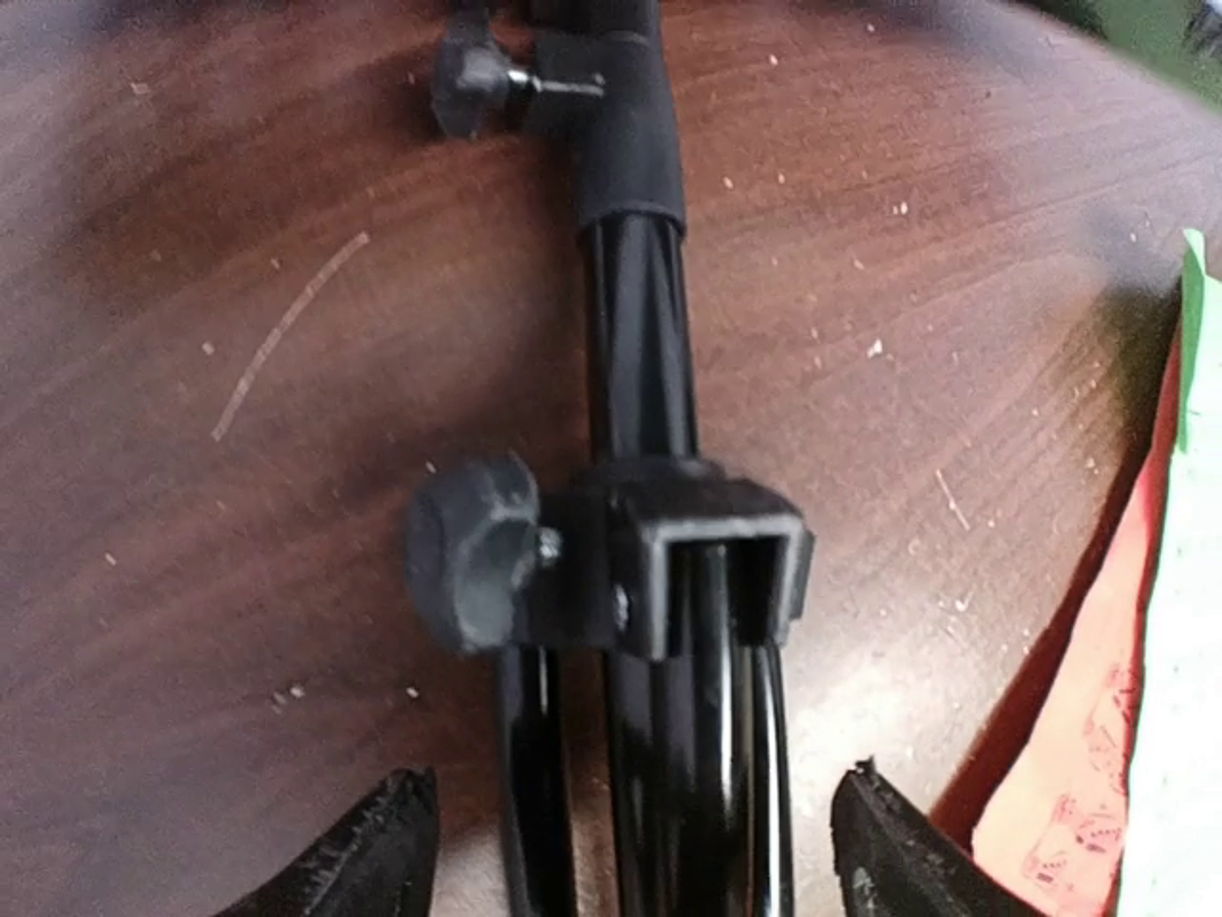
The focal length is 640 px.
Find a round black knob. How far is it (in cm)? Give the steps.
Location: (472, 554)
Endpoints: (473, 463), (473, 650)
Size in the image = 650 - 463 = 187 px
Physical size ≈ 2.3 cm
Depth = focal length · physical size / size in the image = 640 · 2.3 / 187 = 7.9 cm
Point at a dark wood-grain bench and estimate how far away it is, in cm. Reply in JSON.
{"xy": [249, 574], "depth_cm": 11.5}
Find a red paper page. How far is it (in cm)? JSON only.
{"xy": [1079, 765], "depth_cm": 14.6}
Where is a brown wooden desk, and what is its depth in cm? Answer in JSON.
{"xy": [249, 287], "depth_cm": 12.1}
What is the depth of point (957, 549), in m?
0.151
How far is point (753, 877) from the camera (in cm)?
7.9
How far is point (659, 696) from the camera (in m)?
0.080
